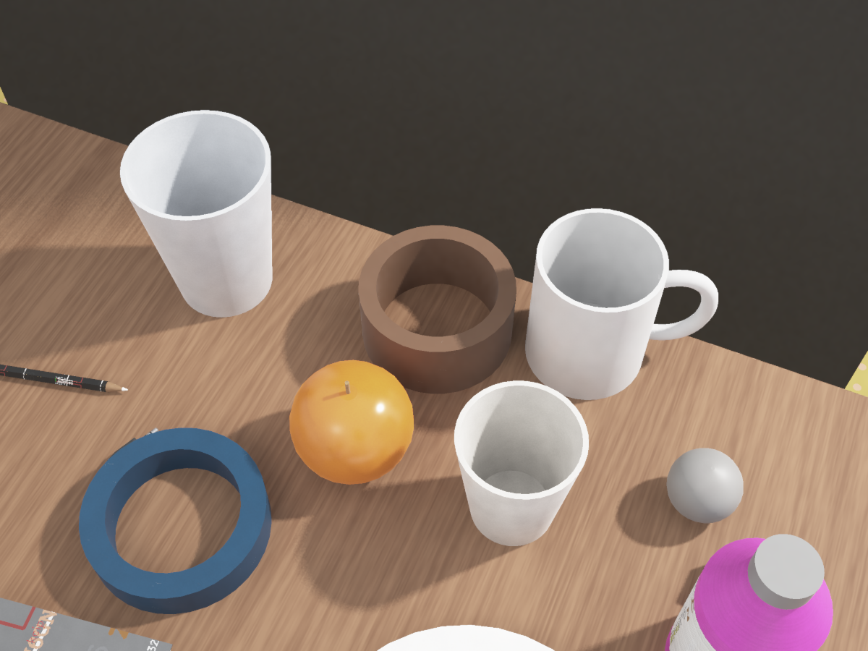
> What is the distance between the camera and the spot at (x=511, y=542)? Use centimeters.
60.9
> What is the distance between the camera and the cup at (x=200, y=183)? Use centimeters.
69.5
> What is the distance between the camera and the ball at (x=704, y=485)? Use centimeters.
59.4
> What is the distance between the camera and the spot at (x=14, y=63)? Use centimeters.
122.7
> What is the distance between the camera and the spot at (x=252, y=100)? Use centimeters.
110.2
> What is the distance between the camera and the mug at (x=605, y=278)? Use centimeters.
68.5
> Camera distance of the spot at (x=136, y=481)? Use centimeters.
63.1
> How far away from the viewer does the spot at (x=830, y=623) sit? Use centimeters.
49.5
